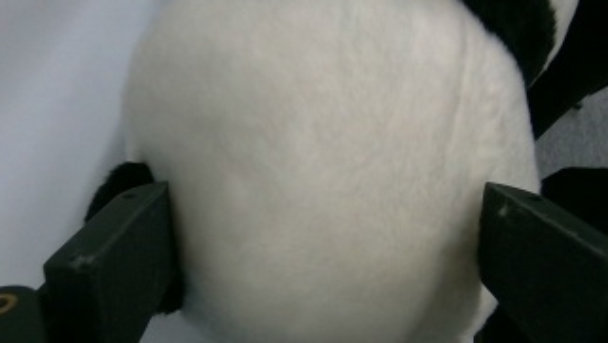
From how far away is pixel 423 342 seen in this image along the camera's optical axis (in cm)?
12.0

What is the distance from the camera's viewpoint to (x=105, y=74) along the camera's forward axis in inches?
7.90

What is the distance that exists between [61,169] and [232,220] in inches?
4.35

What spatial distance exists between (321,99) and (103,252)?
6.4 cm

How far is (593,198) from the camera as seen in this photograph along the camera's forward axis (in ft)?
1.21

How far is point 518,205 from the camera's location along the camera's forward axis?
84mm

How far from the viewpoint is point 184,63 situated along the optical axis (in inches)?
4.47

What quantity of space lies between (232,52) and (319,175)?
4.0 cm

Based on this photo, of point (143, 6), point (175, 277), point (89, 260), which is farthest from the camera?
point (143, 6)

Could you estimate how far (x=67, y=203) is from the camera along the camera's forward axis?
17.0 cm

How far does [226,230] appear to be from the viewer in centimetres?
10.7

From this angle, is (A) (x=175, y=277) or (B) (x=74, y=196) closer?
(A) (x=175, y=277)

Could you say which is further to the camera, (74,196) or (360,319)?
(74,196)

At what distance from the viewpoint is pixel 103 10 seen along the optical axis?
21.6 cm

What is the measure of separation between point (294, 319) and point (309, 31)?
77mm

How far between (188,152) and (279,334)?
0.183 ft

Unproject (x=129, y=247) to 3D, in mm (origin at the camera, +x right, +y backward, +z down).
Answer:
(-32, -74, 14)

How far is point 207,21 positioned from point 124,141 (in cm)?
9.9

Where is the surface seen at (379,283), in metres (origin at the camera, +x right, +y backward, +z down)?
(0.020, -0.109, 0.030)

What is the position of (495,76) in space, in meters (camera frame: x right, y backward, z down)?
(0.056, -0.122, -0.028)

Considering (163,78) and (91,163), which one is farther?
(91,163)

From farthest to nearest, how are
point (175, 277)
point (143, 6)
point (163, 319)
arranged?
point (143, 6) → point (163, 319) → point (175, 277)

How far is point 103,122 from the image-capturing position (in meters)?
0.19
